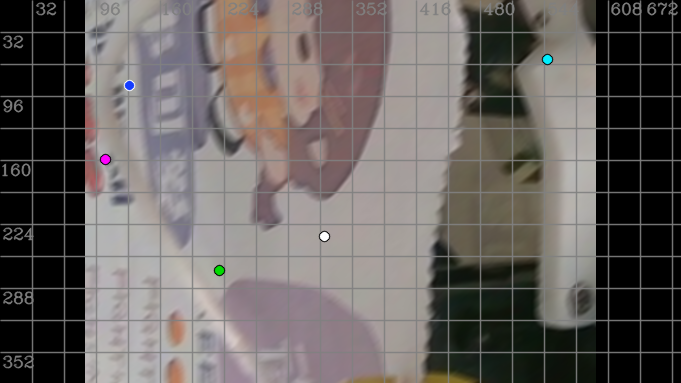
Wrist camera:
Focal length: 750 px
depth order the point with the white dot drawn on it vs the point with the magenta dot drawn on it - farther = point with the magenta dot drawn on it
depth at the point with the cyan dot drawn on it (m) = 0.143
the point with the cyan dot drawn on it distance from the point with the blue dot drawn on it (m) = 0.103
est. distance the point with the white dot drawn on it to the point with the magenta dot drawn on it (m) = 0.116
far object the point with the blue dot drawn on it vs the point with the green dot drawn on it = point with the blue dot drawn on it
